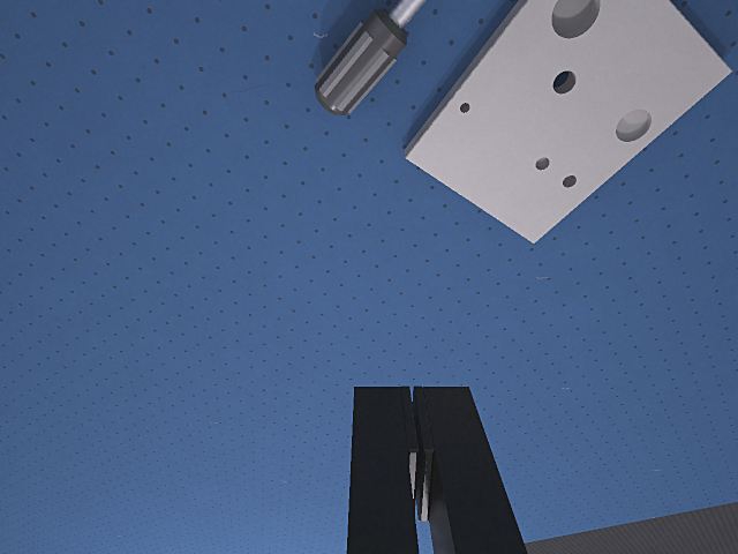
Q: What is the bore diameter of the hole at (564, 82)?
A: 0.010m.
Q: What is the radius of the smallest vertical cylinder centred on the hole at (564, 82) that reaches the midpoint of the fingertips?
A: 0.082m.
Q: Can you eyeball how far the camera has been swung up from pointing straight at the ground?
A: 40°.
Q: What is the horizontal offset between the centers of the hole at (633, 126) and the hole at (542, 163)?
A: 0.043m.
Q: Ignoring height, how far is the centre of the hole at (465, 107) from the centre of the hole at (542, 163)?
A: 0.052m.
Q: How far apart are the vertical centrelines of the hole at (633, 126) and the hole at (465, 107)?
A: 0.083m.
